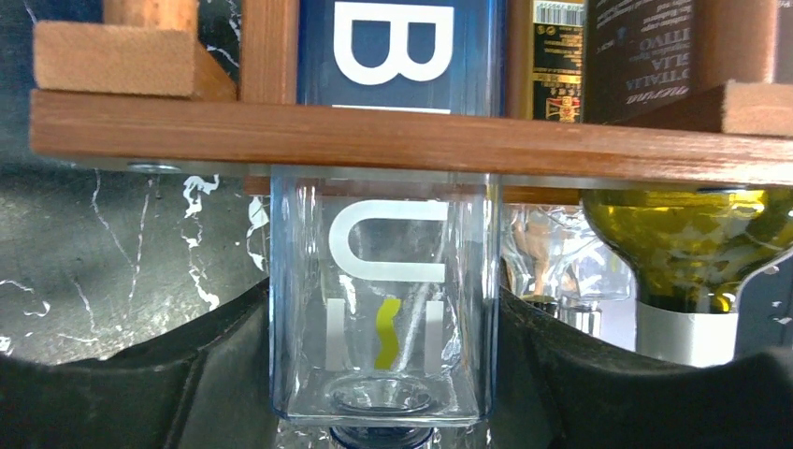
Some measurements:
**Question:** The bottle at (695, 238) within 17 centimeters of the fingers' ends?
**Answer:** yes

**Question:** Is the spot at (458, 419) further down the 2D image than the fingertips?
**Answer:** yes

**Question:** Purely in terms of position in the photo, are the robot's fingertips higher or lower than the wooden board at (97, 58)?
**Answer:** lower

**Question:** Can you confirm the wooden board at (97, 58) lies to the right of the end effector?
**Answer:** no

